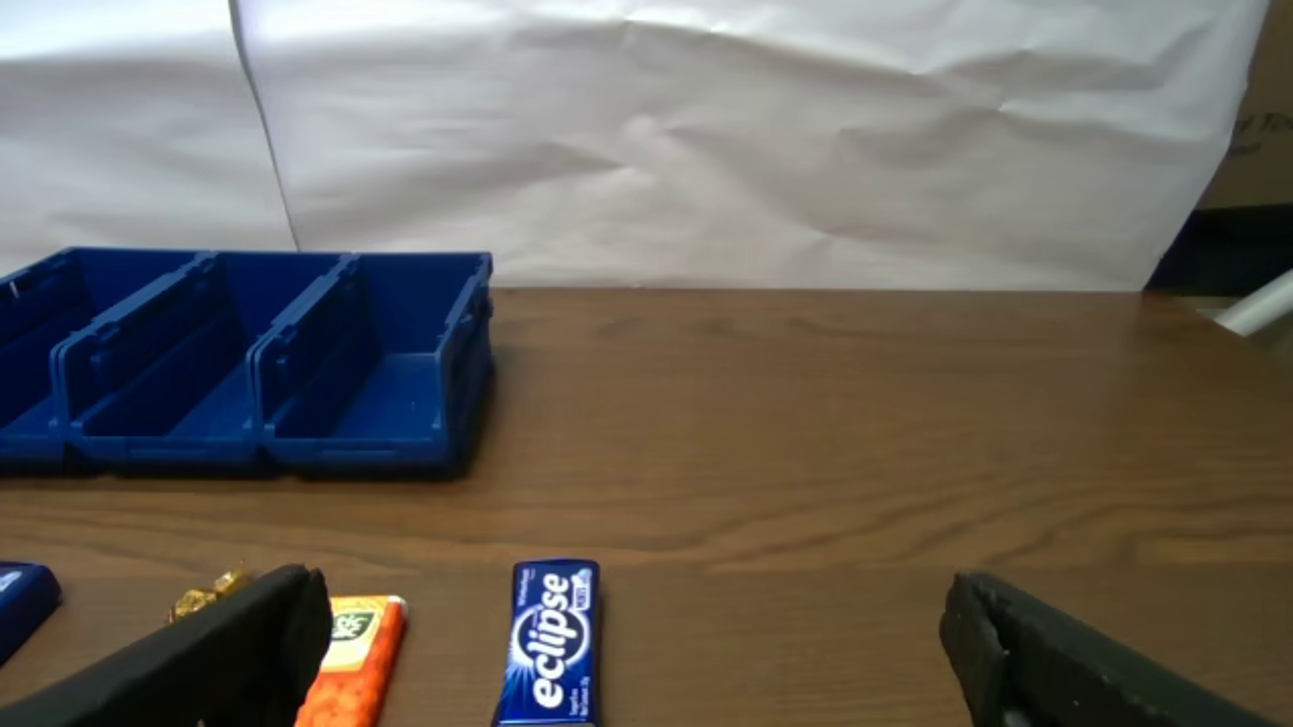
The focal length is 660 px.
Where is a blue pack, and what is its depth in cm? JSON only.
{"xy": [550, 645], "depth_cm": 26.3}
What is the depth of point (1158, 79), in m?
0.53
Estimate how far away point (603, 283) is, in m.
0.62
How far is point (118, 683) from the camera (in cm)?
6.1
